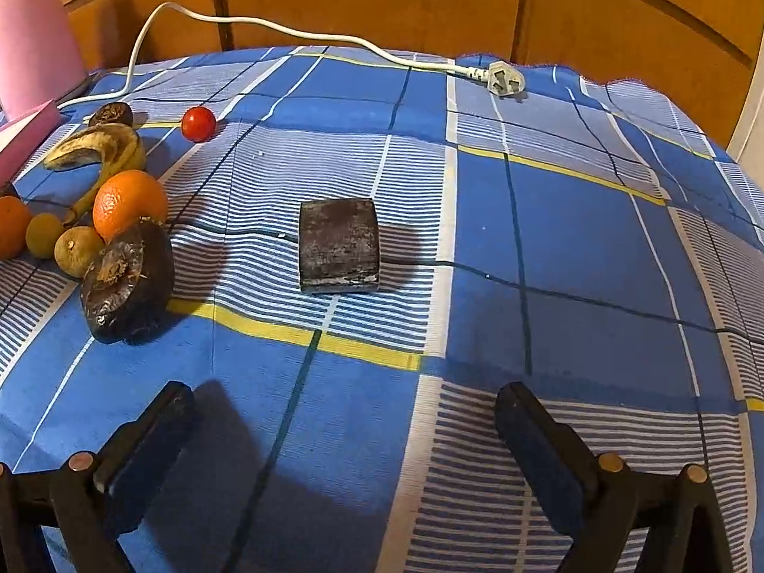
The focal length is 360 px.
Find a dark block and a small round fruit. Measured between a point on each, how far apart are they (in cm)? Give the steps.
Dark block: pixel (338, 230), depth ≈ 11.9 cm
Small round fruit: pixel (78, 246), depth ≈ 13.5 cm
Offset in the image plane ≈ 12.1 cm
Depth offset = 13.5 - 11.9 = 1.6 cm
Straight-line distance = √(offset in the image plane² + depth offset²) = √(12.1² + 1.6²) = 12.2 cm
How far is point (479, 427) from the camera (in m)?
0.102
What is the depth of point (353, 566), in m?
0.074
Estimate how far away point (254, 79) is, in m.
0.300
